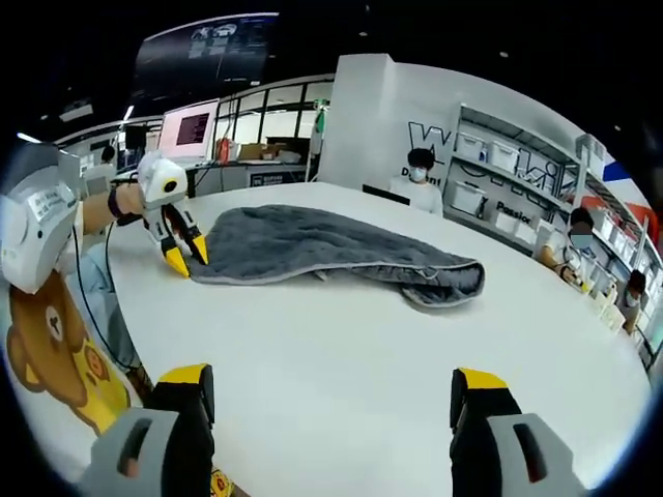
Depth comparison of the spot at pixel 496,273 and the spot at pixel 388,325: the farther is the spot at pixel 496,273.
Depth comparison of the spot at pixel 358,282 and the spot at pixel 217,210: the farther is the spot at pixel 217,210.
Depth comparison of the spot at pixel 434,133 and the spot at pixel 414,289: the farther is the spot at pixel 434,133.
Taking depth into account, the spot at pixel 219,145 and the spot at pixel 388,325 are 2.618 meters apart.
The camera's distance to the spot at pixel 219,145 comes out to 1.962 meters.
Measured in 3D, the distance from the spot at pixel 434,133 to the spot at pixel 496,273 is 2.398 meters.
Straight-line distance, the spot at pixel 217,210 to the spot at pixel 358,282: 0.485 meters.
